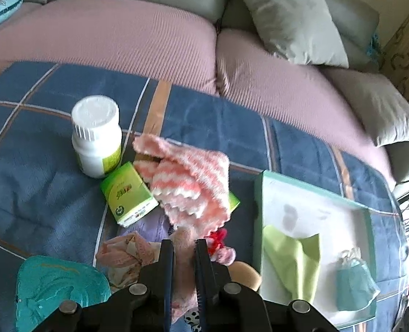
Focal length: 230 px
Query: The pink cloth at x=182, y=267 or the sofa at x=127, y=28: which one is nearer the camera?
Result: The pink cloth.
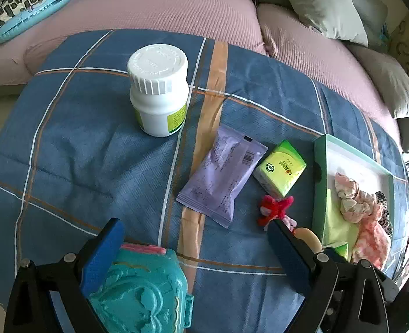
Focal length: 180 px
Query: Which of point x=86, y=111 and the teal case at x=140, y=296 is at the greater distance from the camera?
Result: Point x=86, y=111.
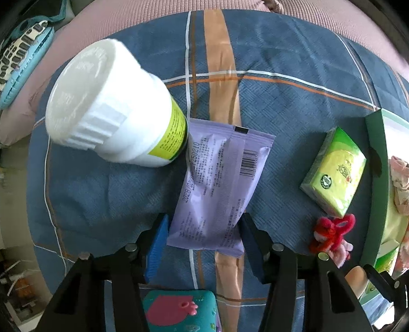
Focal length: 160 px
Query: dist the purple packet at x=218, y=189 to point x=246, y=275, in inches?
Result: 3.3 inches.
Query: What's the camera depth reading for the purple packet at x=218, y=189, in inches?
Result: 4.3 inches.
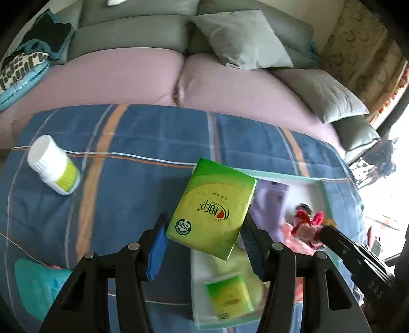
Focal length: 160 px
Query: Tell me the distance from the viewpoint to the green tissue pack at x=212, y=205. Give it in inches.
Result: 4.2 inches.
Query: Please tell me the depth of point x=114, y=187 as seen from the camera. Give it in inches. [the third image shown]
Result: 5.3 inches.
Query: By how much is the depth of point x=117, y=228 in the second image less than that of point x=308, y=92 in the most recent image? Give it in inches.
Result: 15.3 inches.
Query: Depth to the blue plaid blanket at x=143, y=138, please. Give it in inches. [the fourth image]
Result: 10.4 inches.
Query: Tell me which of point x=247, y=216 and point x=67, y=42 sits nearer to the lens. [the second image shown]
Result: Point x=247, y=216.
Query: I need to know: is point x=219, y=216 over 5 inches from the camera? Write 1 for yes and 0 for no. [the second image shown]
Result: 1
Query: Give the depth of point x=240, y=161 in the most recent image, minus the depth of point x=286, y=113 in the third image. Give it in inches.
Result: 6.5 inches.
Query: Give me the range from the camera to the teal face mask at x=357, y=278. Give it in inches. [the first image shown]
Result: 10.7 inches.
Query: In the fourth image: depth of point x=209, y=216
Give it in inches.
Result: 4.1 inches.
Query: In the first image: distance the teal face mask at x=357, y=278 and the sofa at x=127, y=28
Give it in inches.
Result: 29.7 inches.
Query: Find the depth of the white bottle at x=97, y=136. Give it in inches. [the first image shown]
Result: 7.9 inches.
